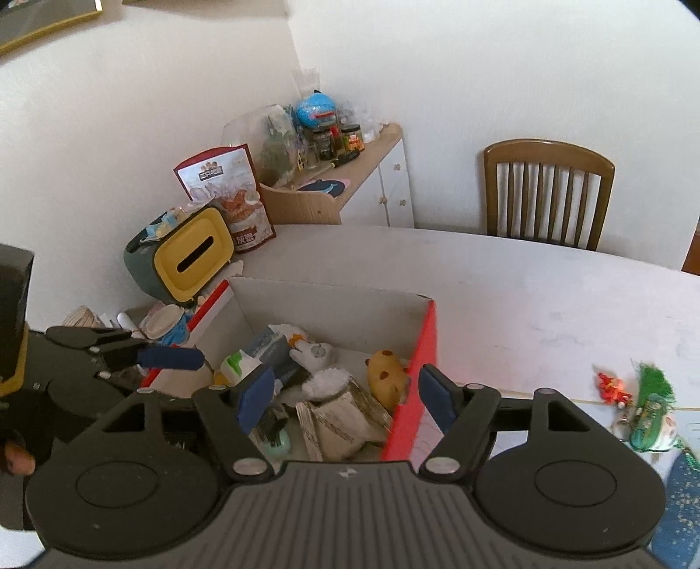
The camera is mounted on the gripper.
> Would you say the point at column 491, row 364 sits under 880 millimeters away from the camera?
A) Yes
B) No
A
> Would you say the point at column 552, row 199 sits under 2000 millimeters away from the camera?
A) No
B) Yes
B
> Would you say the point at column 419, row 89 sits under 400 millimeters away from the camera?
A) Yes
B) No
B
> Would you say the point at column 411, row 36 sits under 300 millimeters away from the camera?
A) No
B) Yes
A
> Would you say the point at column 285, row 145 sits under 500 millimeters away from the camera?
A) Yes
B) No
B
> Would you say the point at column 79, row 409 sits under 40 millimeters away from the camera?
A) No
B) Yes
A
